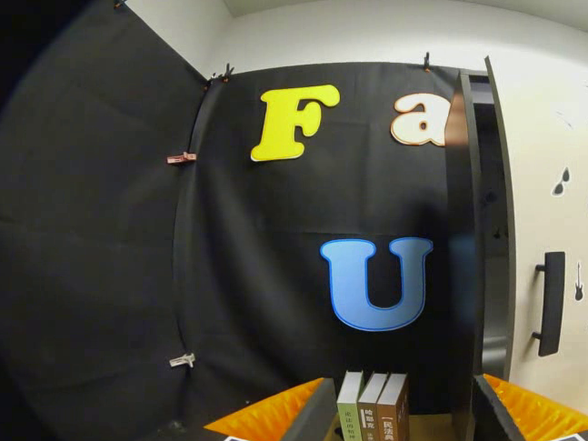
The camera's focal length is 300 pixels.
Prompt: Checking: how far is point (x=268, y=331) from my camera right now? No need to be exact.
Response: That's 814 millimetres.

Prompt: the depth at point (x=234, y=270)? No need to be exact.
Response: It's about 853 millimetres away.

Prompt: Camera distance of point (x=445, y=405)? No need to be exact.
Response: Around 643 millimetres.

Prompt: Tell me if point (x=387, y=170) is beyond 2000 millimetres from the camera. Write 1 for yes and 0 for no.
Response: 0

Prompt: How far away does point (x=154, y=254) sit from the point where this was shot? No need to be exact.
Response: That's 777 millimetres.

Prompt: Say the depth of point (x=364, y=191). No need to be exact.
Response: That's 852 millimetres.

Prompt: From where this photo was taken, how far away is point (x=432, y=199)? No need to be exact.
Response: About 776 millimetres.

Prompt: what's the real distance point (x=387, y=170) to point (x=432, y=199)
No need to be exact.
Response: That's roughly 171 millimetres.

